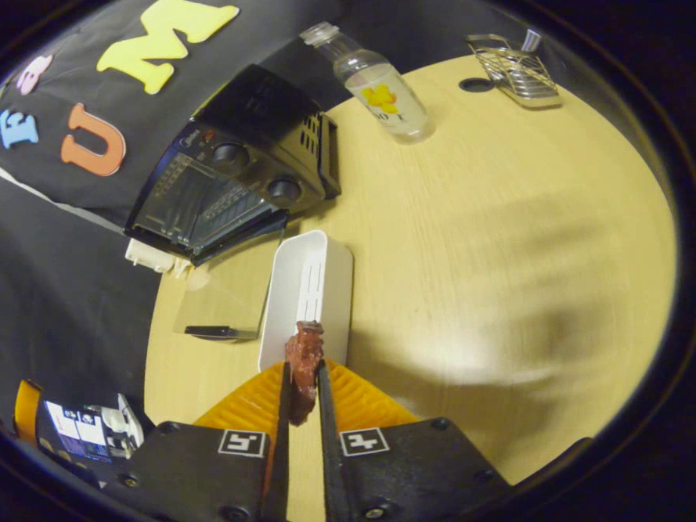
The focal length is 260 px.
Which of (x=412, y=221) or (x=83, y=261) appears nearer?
(x=412, y=221)

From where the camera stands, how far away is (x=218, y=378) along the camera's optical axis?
0.310m

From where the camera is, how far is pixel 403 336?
19.9 centimetres

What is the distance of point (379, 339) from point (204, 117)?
0.264 m

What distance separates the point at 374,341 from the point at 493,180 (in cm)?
21.2

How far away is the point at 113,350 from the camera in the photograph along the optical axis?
0.733 m

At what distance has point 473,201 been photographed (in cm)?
21.7

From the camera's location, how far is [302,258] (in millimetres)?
270

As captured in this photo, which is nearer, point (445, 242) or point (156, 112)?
point (445, 242)

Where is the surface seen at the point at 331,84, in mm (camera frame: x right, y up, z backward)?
(-11, 485, -462)

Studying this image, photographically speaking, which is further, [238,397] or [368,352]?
[368,352]

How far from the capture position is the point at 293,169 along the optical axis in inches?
9.15

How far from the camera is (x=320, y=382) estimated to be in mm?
113

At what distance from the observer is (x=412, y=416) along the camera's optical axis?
0.083 metres

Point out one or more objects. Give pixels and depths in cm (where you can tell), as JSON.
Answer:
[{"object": "black electric oven", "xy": [236, 177], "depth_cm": 21.6}, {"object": "wire holder", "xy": [517, 65]}, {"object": "small glass bottle", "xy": [376, 84]}, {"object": "white tray", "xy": [308, 290], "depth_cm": 25.9}]

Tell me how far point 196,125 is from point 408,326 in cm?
26.3

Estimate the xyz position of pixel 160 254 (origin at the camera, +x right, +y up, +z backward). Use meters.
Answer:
(-0.558, 0.026, -0.599)

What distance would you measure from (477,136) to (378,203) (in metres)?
0.164
